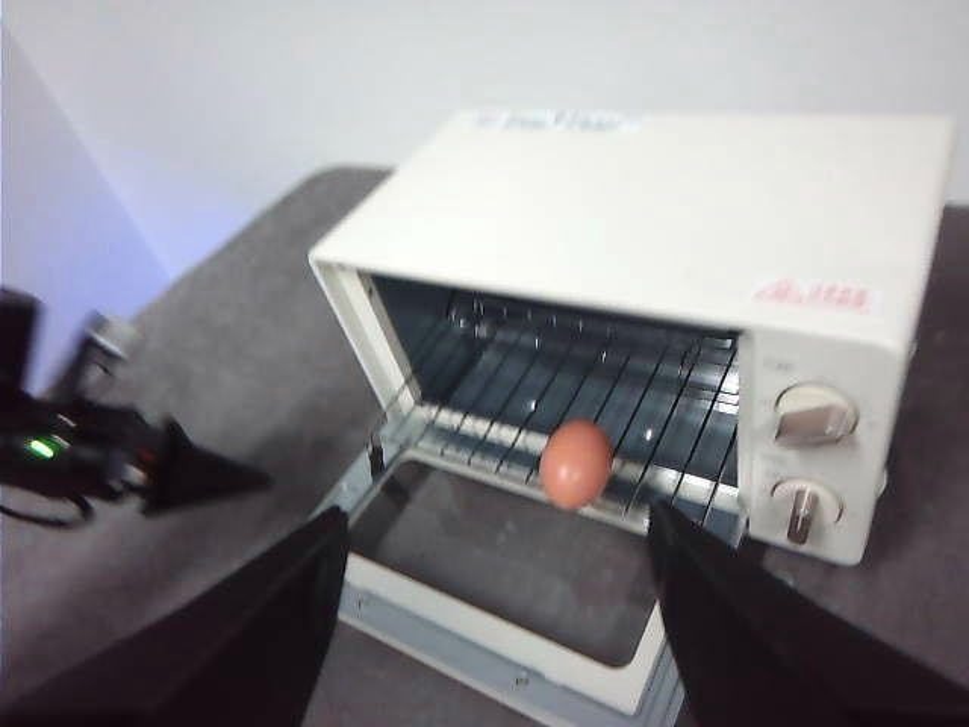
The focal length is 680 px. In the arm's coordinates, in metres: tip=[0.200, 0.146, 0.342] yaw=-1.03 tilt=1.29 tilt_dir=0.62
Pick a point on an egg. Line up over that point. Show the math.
Egg: pixel (574, 461)
Where the gripper would land: below the picture
Error right in the picture ≈ -0.009 m
Error up in the picture ≈ 0.218 m
Picture right, in the arm's axes = (cos(yaw), sin(yaw)) = (cos(-1.03), sin(-1.03)) = (0.515, -0.857)
Picture up, in the arm's axes = (-sin(yaw), cos(yaw)) = (0.857, 0.515)
Move = error right · picture right + error up · picture up = -0.009 · (0.515, -0.857) + 0.218 · (0.857, 0.515) = (0.182, 0.120) m
New position = tip + move = (0.200, 0.146) + (0.182, 0.120) = (0.382, 0.266) m
Length of the move = √(0.182² + 0.120²) = 0.218 m
Lined up already (within 0.02 m)? 0.218 ≥ 0.02, so no
